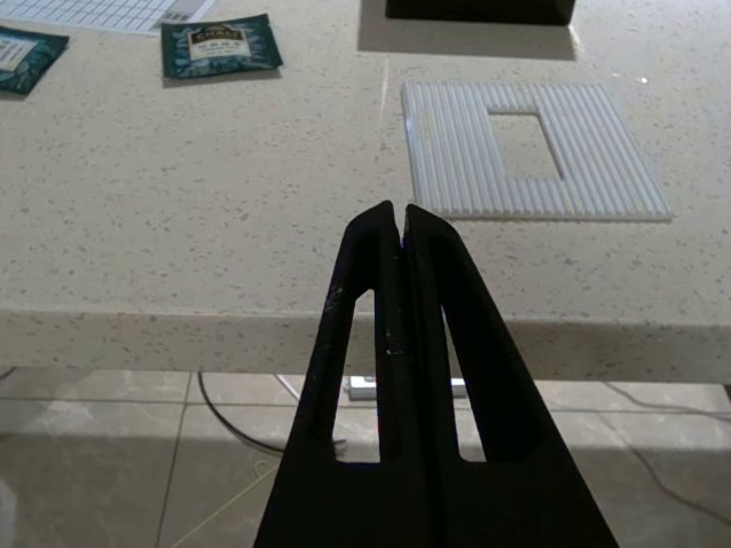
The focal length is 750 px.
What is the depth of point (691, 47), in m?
0.52
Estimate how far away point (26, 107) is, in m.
0.44
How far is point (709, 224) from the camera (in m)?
0.37
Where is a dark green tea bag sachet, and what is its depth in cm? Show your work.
Pixel: (210, 49)
Endpoints: (163, 52), (273, 41)
Span in the image = sqrt((273 - 163)^2 + (52 - 41)^2) = 111 px
Real span: about 7.3 cm
Depth = focal length * real span / span in the image = 750 * 7.3 / 111 = 49.3 cm
